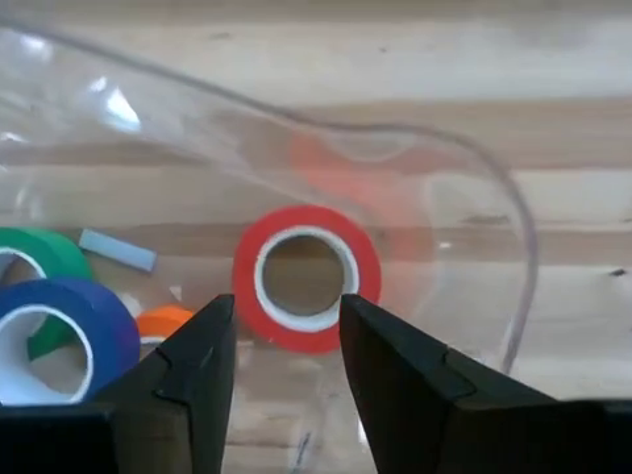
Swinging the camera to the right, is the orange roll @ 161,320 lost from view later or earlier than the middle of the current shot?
earlier
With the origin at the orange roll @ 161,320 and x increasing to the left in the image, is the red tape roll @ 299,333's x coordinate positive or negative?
negative
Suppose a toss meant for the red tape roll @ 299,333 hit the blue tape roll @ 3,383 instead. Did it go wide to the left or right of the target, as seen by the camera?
left
